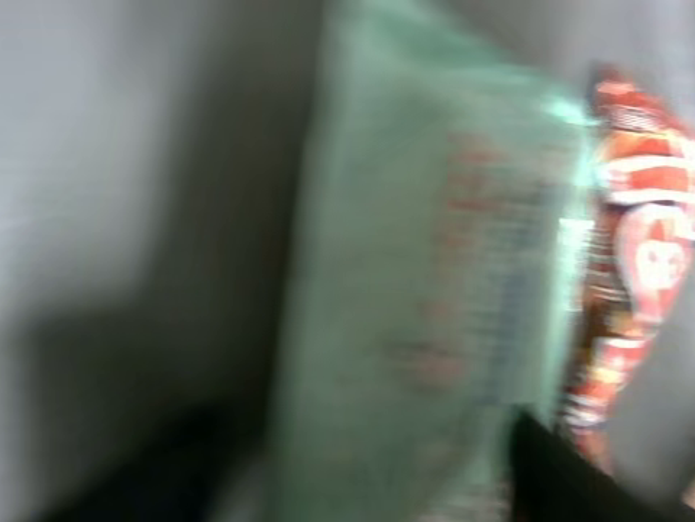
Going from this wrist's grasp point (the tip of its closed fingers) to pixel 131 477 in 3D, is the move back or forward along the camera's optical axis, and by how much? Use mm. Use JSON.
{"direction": "back", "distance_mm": 30}

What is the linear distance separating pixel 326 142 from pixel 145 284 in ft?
0.148

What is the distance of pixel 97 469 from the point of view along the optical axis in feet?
0.285

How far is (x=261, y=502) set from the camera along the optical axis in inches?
4.09

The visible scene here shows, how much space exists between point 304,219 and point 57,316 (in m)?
0.048

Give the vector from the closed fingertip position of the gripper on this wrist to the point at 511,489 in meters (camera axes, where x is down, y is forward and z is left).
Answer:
(0.007, -0.012, -0.028)

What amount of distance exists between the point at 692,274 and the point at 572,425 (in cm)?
9.2

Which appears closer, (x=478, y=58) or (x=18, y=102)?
(x=18, y=102)

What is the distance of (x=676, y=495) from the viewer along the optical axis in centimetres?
16.3

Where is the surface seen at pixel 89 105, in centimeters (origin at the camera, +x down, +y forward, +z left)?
(-2.6, 7.8, 4.3)

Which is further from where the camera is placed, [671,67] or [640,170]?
[671,67]

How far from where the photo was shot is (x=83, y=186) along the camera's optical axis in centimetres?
7.9

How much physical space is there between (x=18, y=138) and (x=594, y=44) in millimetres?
142

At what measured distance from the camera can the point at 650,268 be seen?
12.6 centimetres

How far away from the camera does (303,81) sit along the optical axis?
0.095 meters

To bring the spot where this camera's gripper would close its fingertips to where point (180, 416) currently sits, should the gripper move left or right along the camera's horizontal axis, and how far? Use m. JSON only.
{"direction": "left", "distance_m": 0.034}

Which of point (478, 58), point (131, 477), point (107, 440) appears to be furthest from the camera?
point (478, 58)

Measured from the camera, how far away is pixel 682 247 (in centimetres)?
12.9

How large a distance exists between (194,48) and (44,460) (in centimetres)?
7.7

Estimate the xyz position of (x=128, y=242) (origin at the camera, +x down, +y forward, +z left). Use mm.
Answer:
(-3, 84, 39)

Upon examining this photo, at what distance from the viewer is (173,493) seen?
0.071 m

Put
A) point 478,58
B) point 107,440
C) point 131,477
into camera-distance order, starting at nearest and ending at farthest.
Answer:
point 131,477 < point 107,440 < point 478,58

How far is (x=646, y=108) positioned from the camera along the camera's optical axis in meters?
0.135

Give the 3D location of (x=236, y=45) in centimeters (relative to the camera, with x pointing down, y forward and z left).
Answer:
(-4.0, 8.8, 2.1)

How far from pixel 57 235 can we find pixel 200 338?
0.031 meters

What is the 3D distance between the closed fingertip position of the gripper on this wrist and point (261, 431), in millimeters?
22

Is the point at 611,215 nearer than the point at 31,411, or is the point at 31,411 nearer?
the point at 31,411
